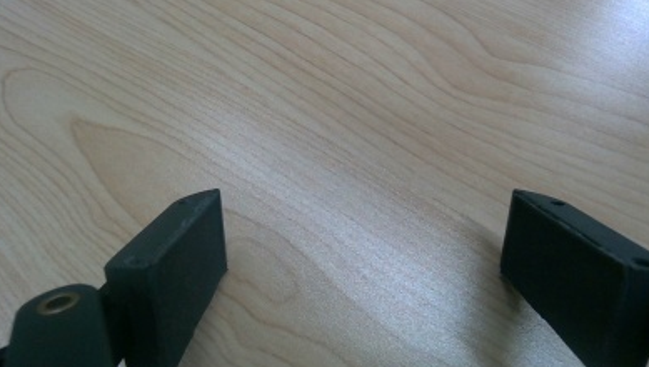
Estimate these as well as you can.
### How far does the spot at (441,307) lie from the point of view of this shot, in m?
0.096

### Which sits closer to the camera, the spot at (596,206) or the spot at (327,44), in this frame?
spot at (596,206)

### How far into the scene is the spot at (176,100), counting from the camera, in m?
0.134

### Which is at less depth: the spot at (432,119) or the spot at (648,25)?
spot at (432,119)

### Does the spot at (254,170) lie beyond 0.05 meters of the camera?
Yes.

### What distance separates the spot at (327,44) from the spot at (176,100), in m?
0.063

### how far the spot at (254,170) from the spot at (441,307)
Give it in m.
0.069

